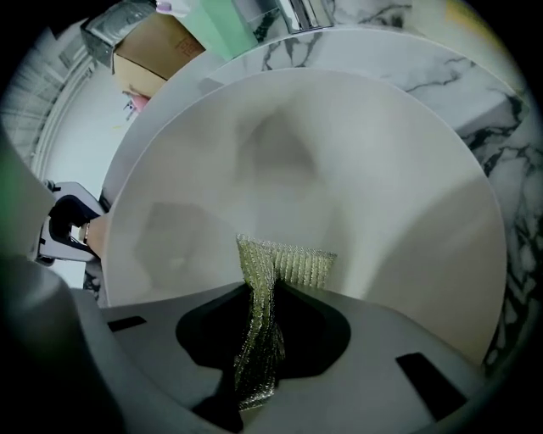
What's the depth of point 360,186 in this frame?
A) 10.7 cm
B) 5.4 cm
A
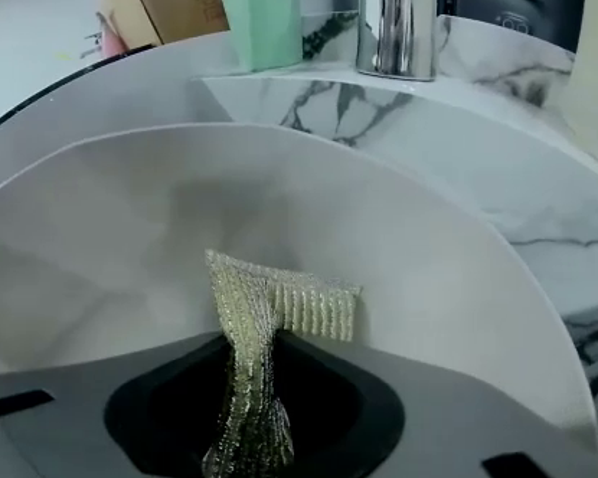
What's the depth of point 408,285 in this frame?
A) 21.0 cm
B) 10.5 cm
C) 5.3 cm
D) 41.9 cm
B
